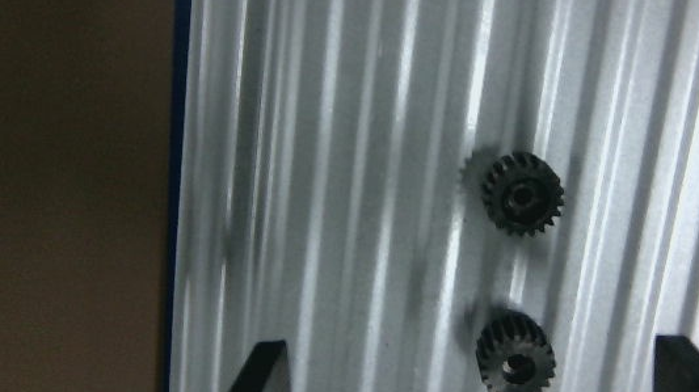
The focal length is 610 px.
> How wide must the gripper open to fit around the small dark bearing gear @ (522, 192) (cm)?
2.1 cm
